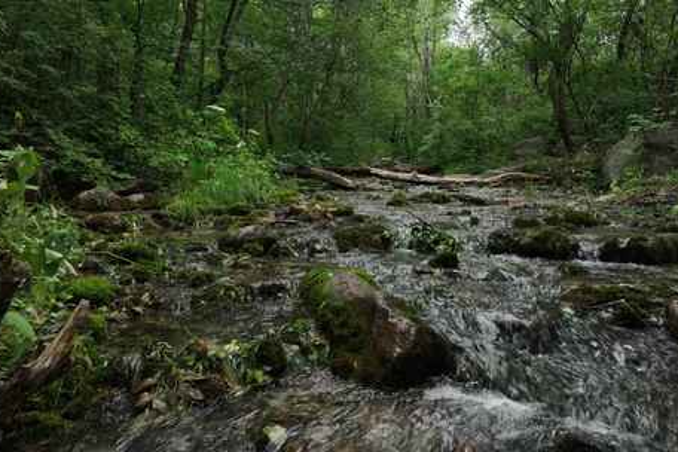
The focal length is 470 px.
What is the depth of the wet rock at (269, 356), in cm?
317.2
